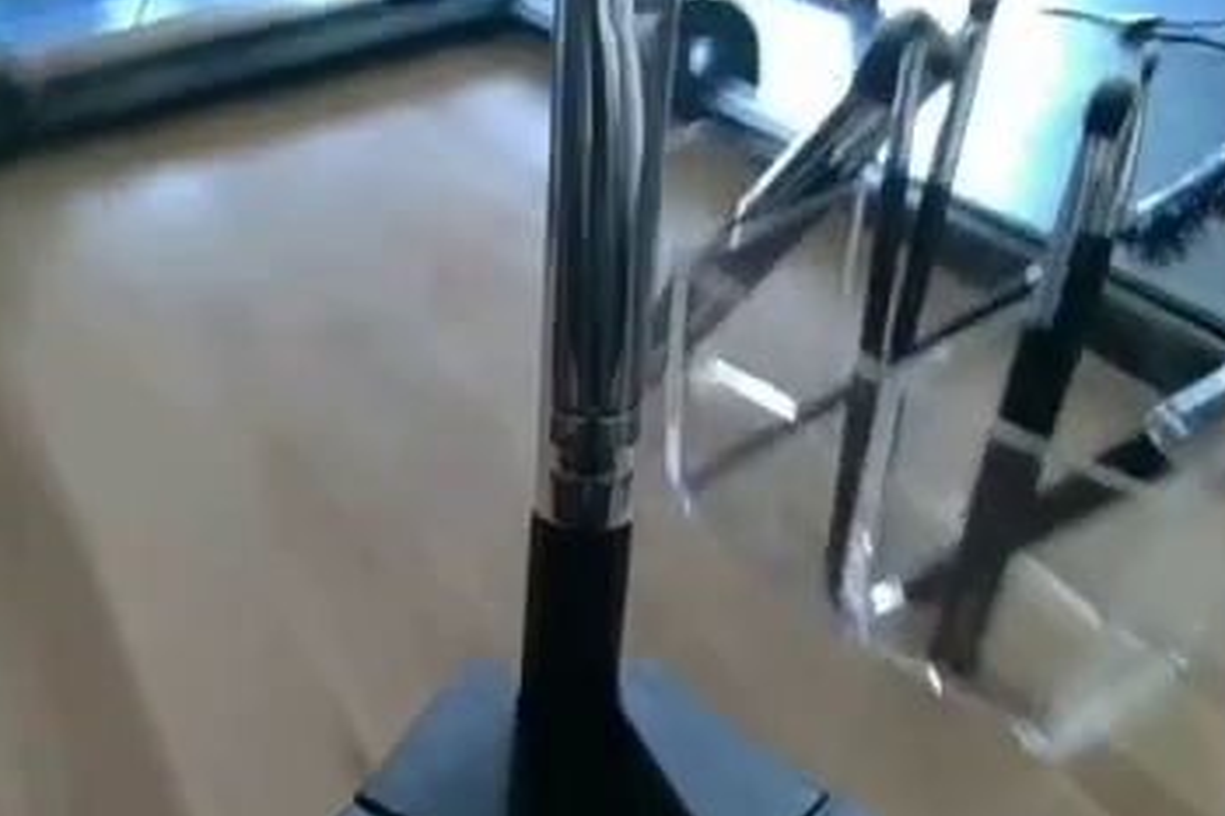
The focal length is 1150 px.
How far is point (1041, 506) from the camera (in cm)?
25.5
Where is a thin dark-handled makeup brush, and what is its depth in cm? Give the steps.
Location: (1041, 376)
Edges: (953, 674), (1131, 80)
Apparent size = √((1131 - 953)² + (674 - 80)²) = 620 px
Actual size ≈ 13.8 cm
Depth = focal length · actual size / apparent size = 1150 · 13.8 / 620 = 25.6 cm
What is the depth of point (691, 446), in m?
0.352
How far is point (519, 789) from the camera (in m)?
0.079
